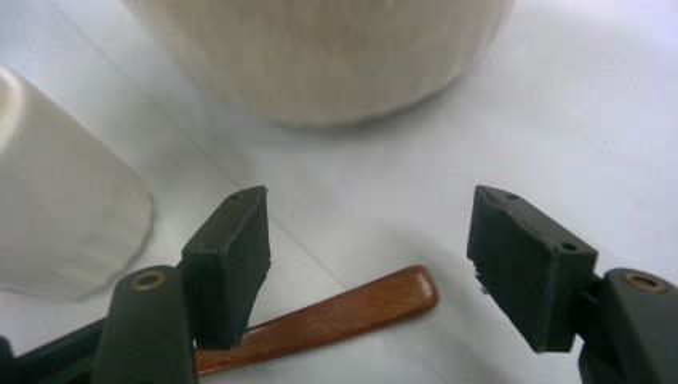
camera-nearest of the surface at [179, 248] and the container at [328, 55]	The container at [328, 55]
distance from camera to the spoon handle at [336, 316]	12 cm
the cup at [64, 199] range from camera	11 cm
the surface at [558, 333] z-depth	7 cm
